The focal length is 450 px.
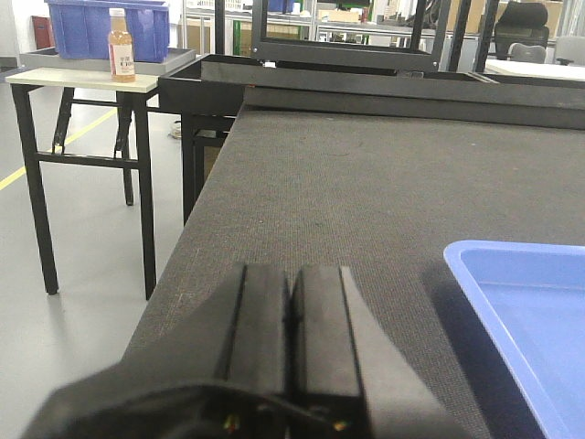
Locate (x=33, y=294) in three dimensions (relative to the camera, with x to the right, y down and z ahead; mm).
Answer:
(-954, 370, 1738)

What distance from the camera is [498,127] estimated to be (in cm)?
90.1

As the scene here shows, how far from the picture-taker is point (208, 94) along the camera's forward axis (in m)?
1.168

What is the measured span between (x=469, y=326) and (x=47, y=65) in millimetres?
1371

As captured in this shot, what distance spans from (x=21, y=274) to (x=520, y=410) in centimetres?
201.1

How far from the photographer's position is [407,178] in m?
0.624

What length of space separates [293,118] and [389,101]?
0.669 ft

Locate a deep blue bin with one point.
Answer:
(101, 27)

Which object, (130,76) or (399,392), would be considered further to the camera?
(130,76)

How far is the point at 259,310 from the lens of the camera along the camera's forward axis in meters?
0.089

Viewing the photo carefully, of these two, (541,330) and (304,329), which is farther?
(541,330)

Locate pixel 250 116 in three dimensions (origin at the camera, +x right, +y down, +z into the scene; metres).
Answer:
(-0.060, -0.162, 0.891)

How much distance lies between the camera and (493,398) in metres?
0.272

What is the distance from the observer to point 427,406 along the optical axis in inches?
2.61

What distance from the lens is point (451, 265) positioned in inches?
13.66

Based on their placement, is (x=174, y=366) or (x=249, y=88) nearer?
(x=174, y=366)

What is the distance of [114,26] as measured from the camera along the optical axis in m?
1.156
